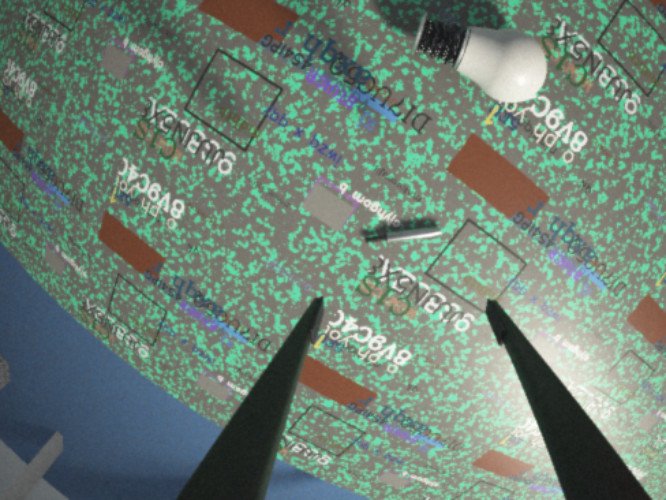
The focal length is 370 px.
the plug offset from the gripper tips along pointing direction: 6.7 centimetres
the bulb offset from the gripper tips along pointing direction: 4.0 centimetres
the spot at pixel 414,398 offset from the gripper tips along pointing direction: 6.9 centimetres
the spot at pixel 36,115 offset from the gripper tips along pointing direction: 8.1 centimetres
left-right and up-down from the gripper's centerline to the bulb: right by 4.0 centimetres and up by 11.5 centimetres
